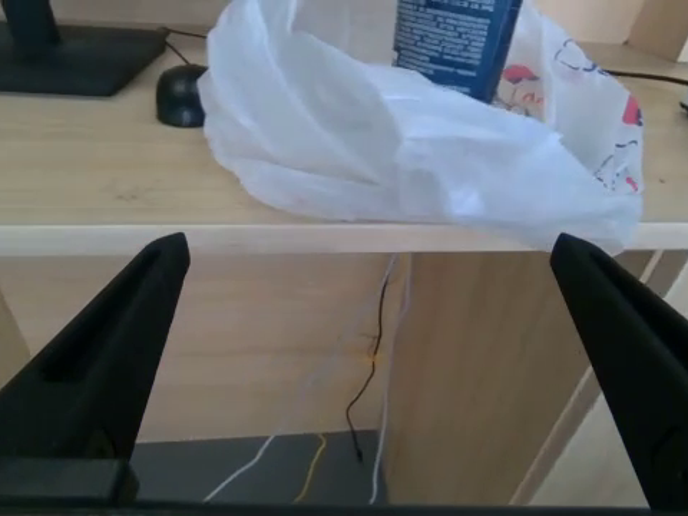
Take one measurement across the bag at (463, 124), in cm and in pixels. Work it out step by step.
True size ≈ 27.2 cm
Edges: (207, 119), (643, 129)
Apparent size = √((643 - 207)² + (129 - 119)²) = 436 px
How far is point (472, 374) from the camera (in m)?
0.591
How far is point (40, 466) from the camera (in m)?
0.064
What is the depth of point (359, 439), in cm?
107.2
